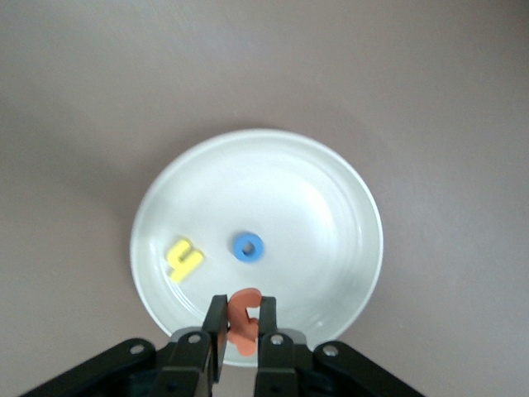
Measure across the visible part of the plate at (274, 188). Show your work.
Actual size ≈ 19.5 cm
Edges: (134, 224), (382, 247)
Apparent size = √((382 - 134)² + (247 - 224)²) = 249 px
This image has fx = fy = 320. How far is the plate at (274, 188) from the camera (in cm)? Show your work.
Depth = focal length × actual size / apparent size = 320 × 19.5 / 249 = 25.1 cm
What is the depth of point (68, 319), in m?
0.272
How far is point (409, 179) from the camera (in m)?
0.278
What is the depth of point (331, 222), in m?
0.270
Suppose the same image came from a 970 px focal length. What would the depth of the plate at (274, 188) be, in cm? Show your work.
Depth = focal length × actual size / apparent size = 970 × 19.5 / 249 = 76.0 cm
